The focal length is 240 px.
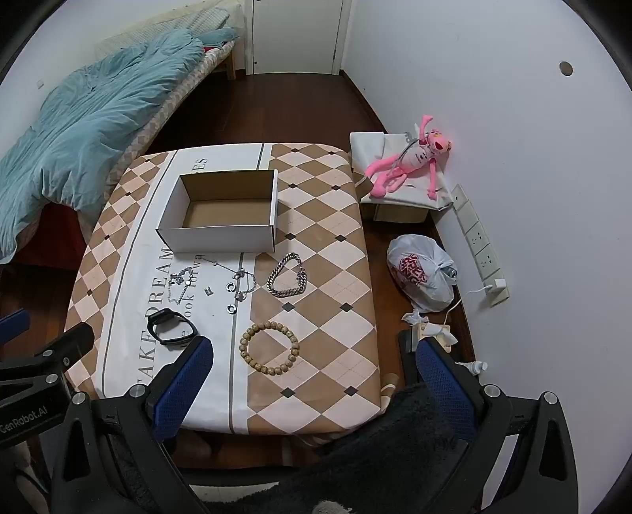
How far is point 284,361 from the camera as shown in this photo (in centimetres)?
30.6

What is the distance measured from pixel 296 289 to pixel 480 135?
0.758m

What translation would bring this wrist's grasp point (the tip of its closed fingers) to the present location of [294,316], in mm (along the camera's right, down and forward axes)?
(-28, 29, 208)

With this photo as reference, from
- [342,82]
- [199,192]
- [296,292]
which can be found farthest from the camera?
[342,82]

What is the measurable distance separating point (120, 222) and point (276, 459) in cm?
74.3

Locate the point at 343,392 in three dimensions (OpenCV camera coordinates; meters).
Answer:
(0.039, 0.163, 0.293)

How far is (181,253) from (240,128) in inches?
49.34

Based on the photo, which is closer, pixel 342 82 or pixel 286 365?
pixel 286 365

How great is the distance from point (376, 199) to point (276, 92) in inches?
59.04

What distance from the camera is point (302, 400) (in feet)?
0.930

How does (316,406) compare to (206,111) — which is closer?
(316,406)

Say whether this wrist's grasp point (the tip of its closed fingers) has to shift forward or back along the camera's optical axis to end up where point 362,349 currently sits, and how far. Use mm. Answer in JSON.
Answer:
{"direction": "forward", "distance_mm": 192}

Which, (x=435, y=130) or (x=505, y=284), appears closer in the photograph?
(x=505, y=284)

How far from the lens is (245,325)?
32.4 centimetres

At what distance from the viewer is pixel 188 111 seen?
1.376m

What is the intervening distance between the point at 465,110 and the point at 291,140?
936 mm

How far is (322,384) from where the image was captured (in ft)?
0.971

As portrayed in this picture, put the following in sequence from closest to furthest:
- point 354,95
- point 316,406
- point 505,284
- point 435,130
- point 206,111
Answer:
point 316,406, point 505,284, point 435,130, point 206,111, point 354,95

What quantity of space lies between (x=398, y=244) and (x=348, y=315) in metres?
0.592

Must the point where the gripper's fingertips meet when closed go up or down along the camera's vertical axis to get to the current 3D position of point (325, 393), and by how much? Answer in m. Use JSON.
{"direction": "down", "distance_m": 0.127}

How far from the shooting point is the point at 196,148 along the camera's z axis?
495 millimetres

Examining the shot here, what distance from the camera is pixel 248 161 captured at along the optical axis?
479 mm

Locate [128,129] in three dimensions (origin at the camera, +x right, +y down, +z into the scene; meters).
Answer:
(-0.539, -0.405, 0.463)

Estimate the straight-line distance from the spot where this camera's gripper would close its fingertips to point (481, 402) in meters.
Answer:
0.090

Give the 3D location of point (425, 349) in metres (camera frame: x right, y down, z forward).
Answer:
(0.051, 0.037, 0.099)

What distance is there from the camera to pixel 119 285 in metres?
0.323

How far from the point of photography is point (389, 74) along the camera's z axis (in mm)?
1033
